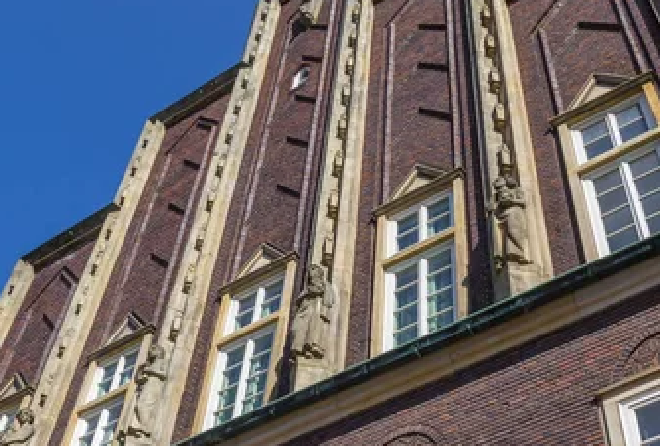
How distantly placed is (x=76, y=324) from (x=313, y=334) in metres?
6.61

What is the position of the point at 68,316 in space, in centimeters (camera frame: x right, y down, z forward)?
(-456, 163, 1895)

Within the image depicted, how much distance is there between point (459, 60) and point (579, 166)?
472 centimetres

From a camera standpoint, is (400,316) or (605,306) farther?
(400,316)

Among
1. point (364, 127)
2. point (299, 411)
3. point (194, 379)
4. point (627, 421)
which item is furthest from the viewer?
point (364, 127)

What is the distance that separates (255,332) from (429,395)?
441cm

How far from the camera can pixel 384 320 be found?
1359 centimetres

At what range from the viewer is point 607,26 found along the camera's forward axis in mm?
16379

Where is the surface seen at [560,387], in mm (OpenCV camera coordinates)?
(2145, 1541, 10343)

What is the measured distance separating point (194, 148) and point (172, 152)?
69cm

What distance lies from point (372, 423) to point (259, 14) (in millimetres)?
15986

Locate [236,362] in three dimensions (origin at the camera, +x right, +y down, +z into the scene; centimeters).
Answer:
(-129, 192, 1507)

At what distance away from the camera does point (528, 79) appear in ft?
53.4

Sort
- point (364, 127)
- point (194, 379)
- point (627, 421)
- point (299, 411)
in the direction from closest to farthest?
point (627, 421), point (299, 411), point (194, 379), point (364, 127)

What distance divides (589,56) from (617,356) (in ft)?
22.1

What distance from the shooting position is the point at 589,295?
10.9m

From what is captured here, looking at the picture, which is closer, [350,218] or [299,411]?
[299,411]

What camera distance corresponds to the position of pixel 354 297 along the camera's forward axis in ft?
46.7

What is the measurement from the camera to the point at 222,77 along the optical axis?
2432 centimetres

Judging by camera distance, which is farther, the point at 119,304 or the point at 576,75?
the point at 119,304

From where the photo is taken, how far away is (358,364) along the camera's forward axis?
1215 cm

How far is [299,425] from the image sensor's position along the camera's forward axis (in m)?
12.0

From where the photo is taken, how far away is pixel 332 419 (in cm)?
1185
